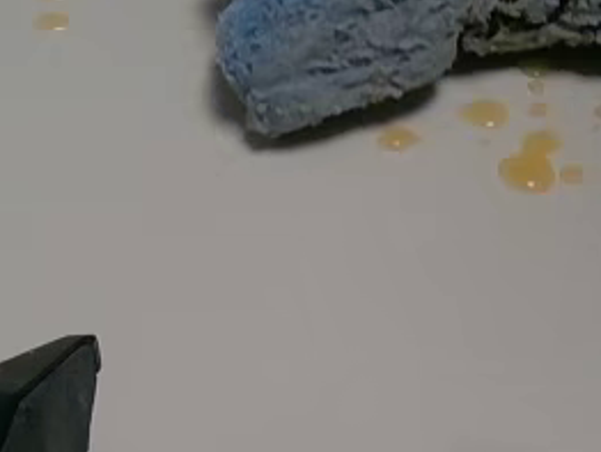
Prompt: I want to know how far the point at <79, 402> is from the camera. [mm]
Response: The point at <79, 402> is at a depth of 110 millimeters.

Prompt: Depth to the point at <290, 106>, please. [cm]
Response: The camera sees the point at <290, 106> at a depth of 24.0 centimeters.

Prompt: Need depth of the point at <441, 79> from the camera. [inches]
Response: The point at <441, 79> has a depth from the camera of 10.4 inches.

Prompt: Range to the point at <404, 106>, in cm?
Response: Seen from the camera, the point at <404, 106> lies at a depth of 25.3 centimeters.

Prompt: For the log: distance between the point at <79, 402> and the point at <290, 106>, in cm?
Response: A string stretched from the point at <79, 402> to the point at <290, 106> would measure 14.3 centimeters.

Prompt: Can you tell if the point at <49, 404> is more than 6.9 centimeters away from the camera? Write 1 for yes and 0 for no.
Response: 1

